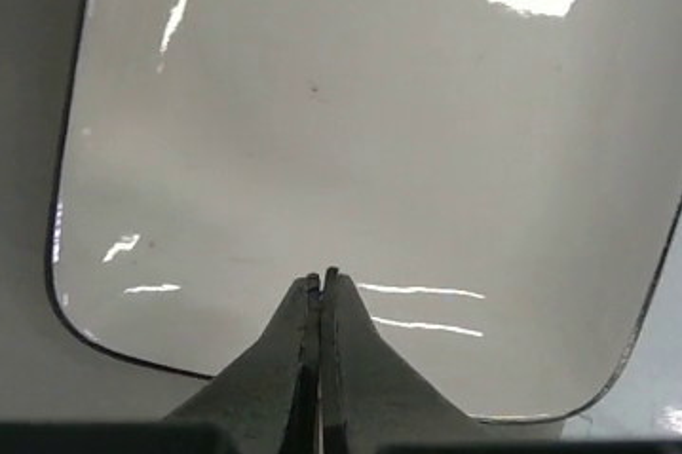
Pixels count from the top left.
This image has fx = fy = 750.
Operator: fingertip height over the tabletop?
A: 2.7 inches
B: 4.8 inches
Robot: A
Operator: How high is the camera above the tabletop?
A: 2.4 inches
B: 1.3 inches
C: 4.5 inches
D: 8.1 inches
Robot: D
